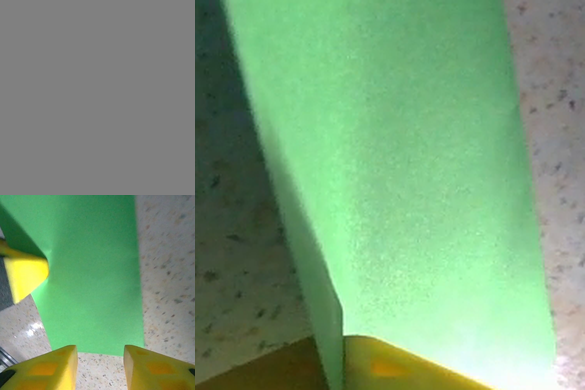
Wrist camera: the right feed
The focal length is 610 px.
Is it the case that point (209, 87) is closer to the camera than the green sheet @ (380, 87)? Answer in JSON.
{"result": true}
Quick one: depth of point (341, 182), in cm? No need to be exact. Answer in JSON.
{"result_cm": 11}
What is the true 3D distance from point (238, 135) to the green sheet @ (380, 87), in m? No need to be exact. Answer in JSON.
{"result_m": 0.03}
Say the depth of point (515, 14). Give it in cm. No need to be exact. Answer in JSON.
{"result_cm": 13}
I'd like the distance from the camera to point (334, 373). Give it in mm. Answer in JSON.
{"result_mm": 77}
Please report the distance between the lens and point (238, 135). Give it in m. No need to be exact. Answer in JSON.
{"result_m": 0.10}
